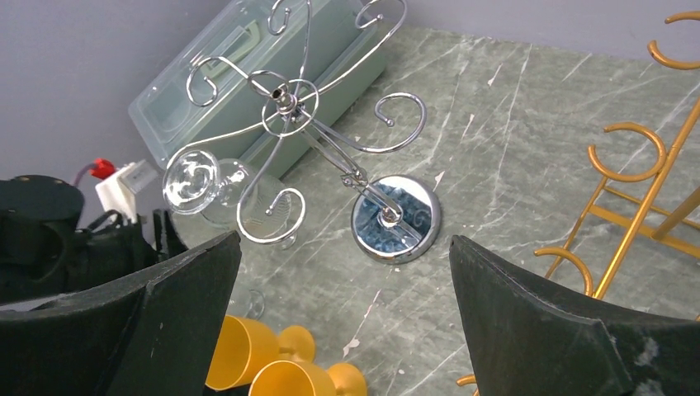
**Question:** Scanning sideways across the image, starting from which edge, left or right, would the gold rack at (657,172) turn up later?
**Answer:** Left.

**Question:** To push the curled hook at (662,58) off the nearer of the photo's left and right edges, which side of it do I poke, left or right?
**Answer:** Left.

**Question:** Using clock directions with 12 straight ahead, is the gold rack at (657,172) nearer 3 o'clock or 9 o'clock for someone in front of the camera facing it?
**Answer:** 9 o'clock.

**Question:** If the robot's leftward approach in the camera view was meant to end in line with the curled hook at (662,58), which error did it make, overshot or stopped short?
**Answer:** Overshot.

